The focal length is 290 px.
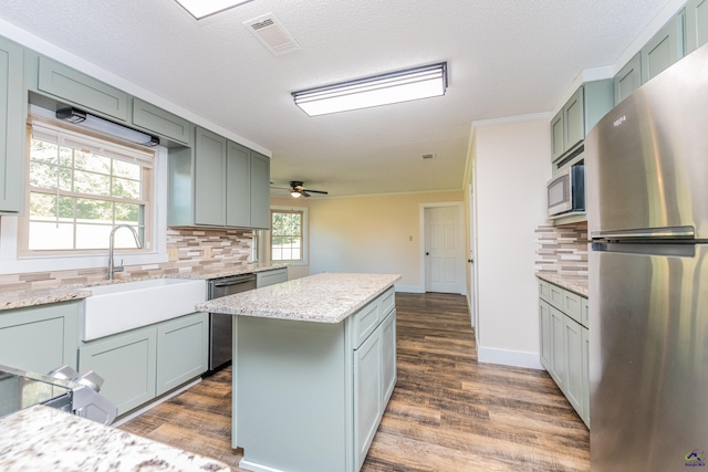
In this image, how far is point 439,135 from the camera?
3246mm

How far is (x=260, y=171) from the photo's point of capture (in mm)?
3707

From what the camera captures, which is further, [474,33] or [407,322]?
[407,322]

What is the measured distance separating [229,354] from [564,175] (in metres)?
3.22

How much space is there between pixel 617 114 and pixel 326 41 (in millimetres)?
1503

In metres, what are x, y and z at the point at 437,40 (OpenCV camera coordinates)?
(0.50, -1.17, 1.75)

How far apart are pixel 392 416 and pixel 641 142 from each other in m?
1.96

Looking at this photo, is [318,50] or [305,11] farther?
[318,50]

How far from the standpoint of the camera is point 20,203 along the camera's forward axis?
1.66m

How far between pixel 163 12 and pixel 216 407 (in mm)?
2462

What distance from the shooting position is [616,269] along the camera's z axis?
110cm

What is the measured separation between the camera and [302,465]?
4.72 feet

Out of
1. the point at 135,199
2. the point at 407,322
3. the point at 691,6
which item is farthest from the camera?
the point at 407,322

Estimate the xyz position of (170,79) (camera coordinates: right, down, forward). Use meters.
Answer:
(-1.35, -1.15, 2.15)

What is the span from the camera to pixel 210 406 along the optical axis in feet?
6.93

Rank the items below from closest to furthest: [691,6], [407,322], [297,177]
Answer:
1. [691,6]
2. [407,322]
3. [297,177]

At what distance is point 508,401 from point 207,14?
308 centimetres

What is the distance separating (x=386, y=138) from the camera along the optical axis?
334cm

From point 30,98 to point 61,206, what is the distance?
27.8 inches

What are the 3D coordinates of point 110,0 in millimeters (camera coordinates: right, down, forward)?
(-1214, -1173, 1459)

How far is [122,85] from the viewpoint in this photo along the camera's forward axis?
7.01ft

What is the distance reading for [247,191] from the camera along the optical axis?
3459mm
